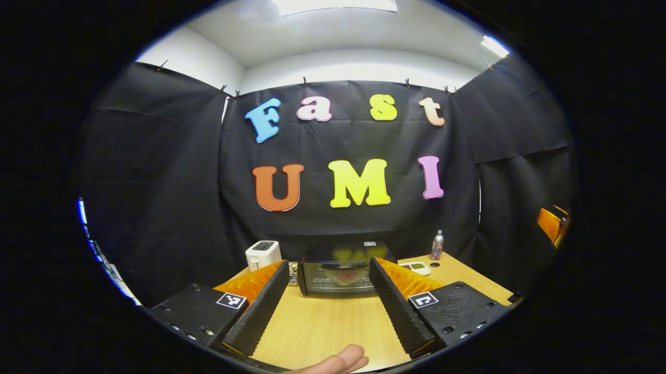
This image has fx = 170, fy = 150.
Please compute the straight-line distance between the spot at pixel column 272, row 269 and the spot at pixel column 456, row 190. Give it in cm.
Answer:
Roughly 109.0 centimeters in a straight line.
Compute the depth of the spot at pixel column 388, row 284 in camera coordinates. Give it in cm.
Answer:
9.2 centimeters or so.
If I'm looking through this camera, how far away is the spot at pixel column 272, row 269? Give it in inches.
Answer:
4.7 inches, roughly.
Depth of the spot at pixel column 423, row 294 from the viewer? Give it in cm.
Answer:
Roughly 6.4 centimeters.
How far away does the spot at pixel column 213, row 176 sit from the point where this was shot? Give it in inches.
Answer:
The spot at pixel column 213, row 176 sits about 31.6 inches away.
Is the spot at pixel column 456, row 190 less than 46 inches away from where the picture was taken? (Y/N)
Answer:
Y
